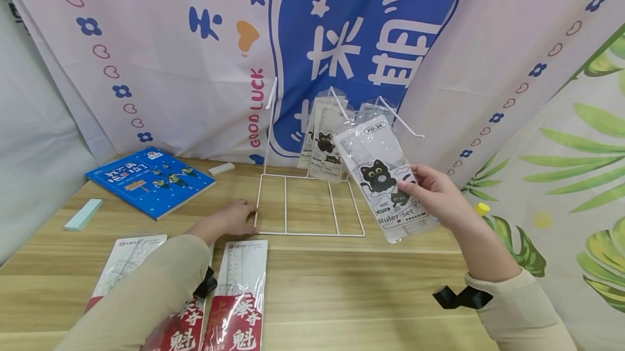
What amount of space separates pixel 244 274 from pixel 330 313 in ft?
0.55

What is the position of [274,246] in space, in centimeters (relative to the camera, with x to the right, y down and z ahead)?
(-9.3, 16.2, 48.2)

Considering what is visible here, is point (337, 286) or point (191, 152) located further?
point (191, 152)

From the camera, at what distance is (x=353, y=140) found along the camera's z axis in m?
0.34

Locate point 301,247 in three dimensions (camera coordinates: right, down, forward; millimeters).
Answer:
(-38, 167, 495)

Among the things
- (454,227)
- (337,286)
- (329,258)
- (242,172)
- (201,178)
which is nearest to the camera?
(454,227)

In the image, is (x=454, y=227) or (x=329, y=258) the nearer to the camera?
(x=454, y=227)

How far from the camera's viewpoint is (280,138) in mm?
645

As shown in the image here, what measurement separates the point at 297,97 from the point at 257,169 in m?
0.25

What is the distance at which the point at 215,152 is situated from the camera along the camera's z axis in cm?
63.6

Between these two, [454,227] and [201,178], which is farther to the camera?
[201,178]

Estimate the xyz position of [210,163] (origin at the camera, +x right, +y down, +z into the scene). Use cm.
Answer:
(-30.1, -4.0, 64.7)

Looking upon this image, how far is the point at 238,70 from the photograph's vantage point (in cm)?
46.8

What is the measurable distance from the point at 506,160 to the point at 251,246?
2.283 feet

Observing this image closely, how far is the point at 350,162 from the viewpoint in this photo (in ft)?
1.15

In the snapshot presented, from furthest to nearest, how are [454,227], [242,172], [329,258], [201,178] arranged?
[242,172]
[201,178]
[329,258]
[454,227]

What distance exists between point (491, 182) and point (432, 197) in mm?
509

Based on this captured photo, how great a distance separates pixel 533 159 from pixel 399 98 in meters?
0.37

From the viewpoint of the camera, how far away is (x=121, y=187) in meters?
0.51

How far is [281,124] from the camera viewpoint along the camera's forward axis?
60.5cm

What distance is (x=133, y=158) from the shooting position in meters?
0.58

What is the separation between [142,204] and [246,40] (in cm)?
41.9

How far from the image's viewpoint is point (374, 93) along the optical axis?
534 millimetres
